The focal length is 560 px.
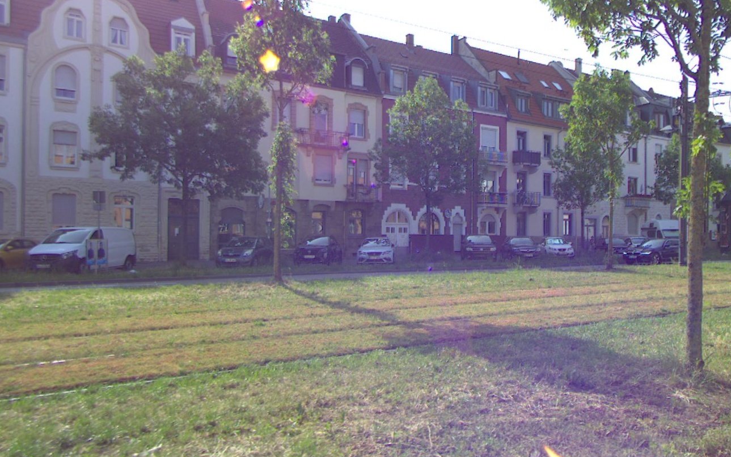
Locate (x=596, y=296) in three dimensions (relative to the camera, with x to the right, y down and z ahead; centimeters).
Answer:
(508, 143, 1197)

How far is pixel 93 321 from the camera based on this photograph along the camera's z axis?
894 centimetres

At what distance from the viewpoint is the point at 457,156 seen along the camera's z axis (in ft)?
101

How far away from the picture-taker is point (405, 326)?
8.30 meters

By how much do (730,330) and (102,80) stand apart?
32.1m

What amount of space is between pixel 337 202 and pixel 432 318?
95.9 ft

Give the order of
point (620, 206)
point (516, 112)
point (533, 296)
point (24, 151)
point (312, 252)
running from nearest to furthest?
point (533, 296)
point (312, 252)
point (24, 151)
point (516, 112)
point (620, 206)

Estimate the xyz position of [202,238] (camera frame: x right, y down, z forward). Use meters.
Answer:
(-9.59, 0.60, 33.95)

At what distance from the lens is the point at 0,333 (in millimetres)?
7953

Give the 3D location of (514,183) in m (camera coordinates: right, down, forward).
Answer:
(12.62, -3.66, 46.46)

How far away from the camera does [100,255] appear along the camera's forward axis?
68.1 feet

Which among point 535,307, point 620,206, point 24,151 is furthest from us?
point 620,206

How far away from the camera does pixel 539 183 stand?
4786 cm

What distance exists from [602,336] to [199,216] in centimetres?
2975

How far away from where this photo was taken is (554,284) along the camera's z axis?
47.1ft

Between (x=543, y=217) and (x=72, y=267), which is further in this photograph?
(x=543, y=217)

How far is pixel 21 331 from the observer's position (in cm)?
801

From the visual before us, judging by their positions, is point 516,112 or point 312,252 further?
point 516,112

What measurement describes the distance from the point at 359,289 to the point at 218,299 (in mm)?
3318

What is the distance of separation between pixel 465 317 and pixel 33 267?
1698 centimetres

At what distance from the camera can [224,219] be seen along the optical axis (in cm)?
3946

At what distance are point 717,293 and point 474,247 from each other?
18061 mm

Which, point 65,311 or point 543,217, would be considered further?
point 543,217
